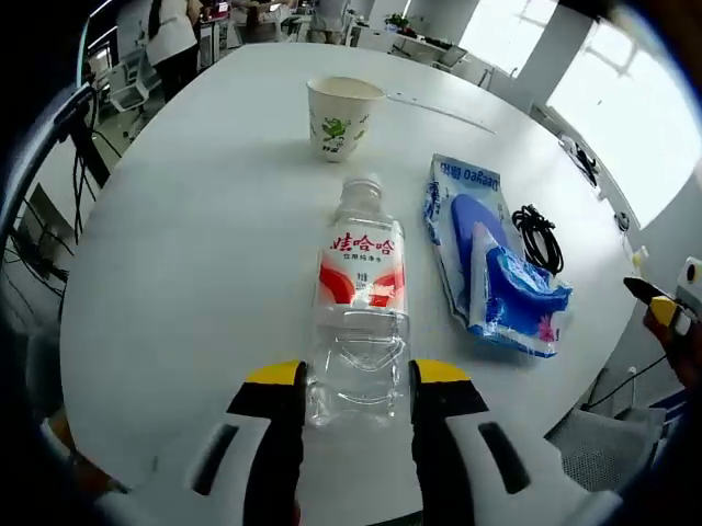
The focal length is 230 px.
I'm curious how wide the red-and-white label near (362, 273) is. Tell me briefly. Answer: 0.044 m, roughly.
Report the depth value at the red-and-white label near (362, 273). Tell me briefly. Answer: Roughly 0.116 m.
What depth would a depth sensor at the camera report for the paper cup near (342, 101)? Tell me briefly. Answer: Close to 0.162 m.
